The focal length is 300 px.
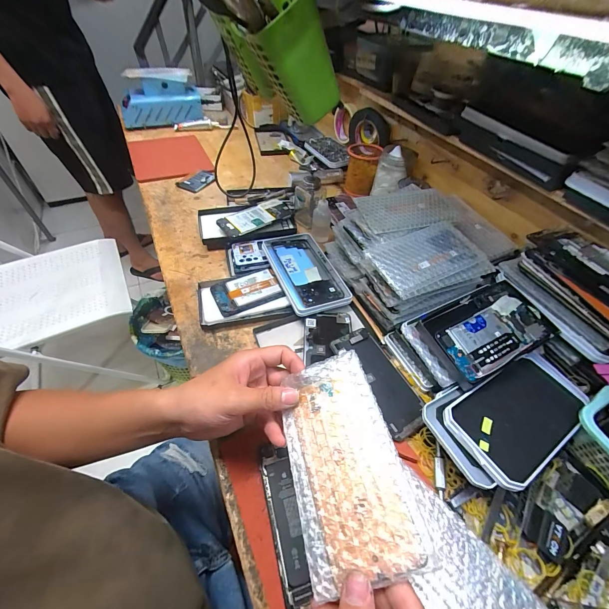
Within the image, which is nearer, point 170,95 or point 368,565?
point 368,565

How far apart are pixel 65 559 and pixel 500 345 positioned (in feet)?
1.59

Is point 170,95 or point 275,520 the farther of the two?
point 170,95

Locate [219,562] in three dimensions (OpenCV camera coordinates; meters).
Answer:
(-0.119, 0.363, 0.417)

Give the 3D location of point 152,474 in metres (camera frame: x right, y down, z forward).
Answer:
(-0.246, 0.277, 0.481)

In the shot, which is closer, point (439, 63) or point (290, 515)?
point (290, 515)

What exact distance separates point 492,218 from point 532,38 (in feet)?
1.27

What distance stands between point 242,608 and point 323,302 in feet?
1.39

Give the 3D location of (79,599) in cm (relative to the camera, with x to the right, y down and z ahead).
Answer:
(-16.5, 21.6, 21.7)

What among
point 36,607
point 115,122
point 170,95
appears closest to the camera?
point 36,607

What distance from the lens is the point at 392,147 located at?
0.64 meters

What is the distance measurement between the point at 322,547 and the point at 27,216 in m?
1.81

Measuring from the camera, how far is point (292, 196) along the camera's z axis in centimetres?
67.9

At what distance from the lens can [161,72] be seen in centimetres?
75.6

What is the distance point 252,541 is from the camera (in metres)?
0.30

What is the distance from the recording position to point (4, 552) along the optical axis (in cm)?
19.6

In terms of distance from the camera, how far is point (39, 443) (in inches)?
11.64

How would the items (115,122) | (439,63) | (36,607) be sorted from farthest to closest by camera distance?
(115,122) → (439,63) → (36,607)

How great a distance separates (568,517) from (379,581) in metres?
0.27

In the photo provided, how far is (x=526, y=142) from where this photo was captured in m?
0.38

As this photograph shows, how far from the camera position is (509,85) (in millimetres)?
443

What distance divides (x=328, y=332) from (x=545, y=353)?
12.61 inches

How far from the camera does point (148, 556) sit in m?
0.30
